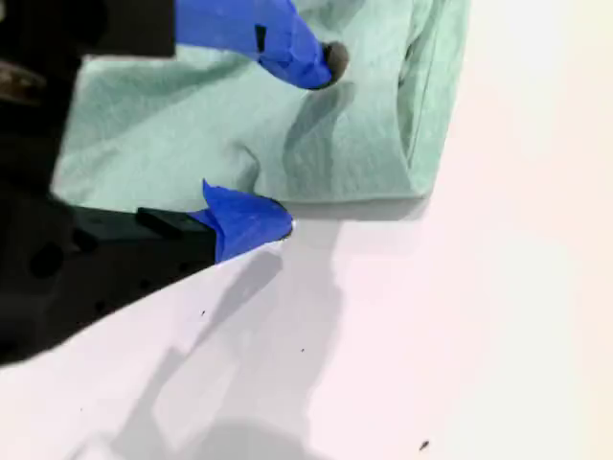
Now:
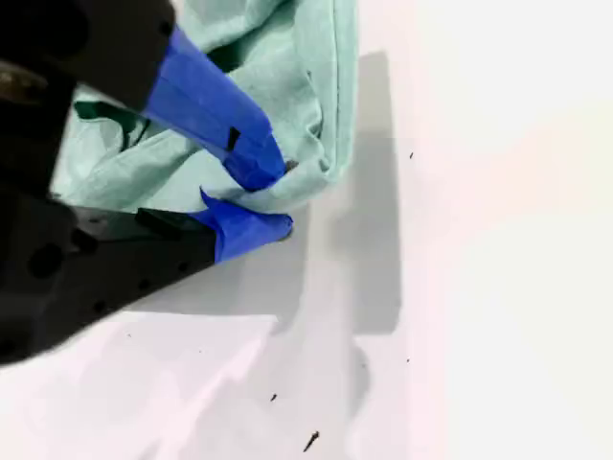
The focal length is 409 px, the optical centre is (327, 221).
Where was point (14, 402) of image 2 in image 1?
[47, 393]
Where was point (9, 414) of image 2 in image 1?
[37, 407]
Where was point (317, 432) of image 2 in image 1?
out of view
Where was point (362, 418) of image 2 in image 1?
out of view
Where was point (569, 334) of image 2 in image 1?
out of view
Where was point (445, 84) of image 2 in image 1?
out of view
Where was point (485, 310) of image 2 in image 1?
out of view
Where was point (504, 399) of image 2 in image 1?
out of view
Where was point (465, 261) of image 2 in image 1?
out of view
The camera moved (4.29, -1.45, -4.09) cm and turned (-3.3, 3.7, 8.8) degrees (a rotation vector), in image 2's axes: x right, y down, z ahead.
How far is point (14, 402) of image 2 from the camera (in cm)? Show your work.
In image 1: (47, 393)
Lens distortion: too large to triangulate
Estimated depth ≈ 21.2 cm
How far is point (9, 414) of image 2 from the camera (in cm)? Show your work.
In image 1: (37, 407)
Lens distortion: too large to triangulate
Estimated depth ≈ 21.0 cm
